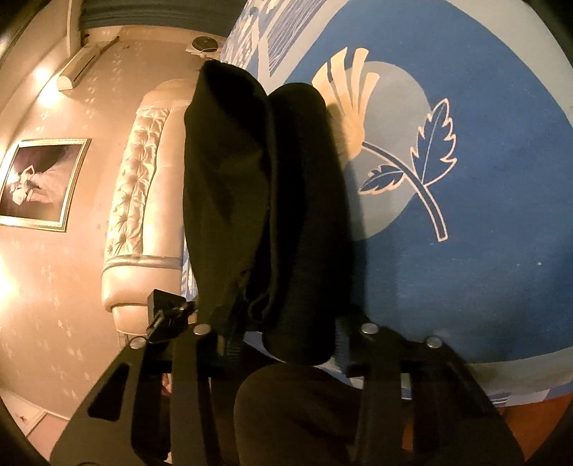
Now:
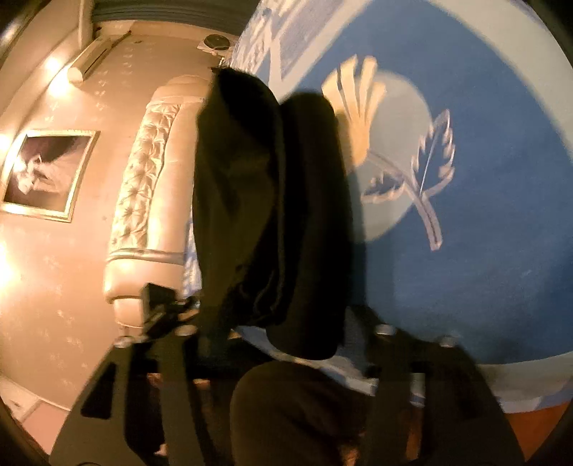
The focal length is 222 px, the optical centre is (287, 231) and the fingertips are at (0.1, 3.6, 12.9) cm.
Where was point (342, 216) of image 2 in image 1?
[342, 213]
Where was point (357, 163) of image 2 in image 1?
[352, 156]
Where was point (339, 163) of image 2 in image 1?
[333, 158]
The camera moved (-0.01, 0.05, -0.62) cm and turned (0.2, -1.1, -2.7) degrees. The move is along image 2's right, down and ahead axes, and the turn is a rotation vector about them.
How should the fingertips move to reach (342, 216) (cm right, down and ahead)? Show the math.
Match in image 1: (342, 213)
Lens distortion: small
Without the rotation = (342, 213) rotated by (-0.2, 1.1, 2.7) degrees = (347, 216)
Shift in x = 347 - 342 = 5 px, too small to triangulate
Depth ≈ 12.1 cm
Right of the camera = (x - centre x) * depth / focal length = (342 - 287) * 12.1 / 222 = 3.0 cm
Down from the camera = (y - centre y) * depth / focal length = (216 - 231) * 12.1 / 222 = -0.8 cm
Offset = (right, down, depth) - fingertips = (3.0, -0.8, 12.1) - (0.1, 3.6, 12.9) = (2.9, -4.4, -0.8) cm
Between the fingers? no
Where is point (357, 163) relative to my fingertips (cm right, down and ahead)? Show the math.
Match in image 1: (352, 156)
Lens distortion: small
Without the rotation = (352, 156) rotated by (-0.2, 1.1, 2.7) degrees = (360, 160)
Shift in x = 360 - 357 = 3 px, too small to triangulate
Depth ≈ 12.6 cm
Right of the camera ≈ 4.3 cm
Down from the camera ≈ -4.1 cm
Offset = (right, down, depth) - fingertips = (4.3, -4.1, 12.6) - (0.1, 3.6, 12.9) = (4.2, -7.7, -0.3) cm
Between the fingers? no
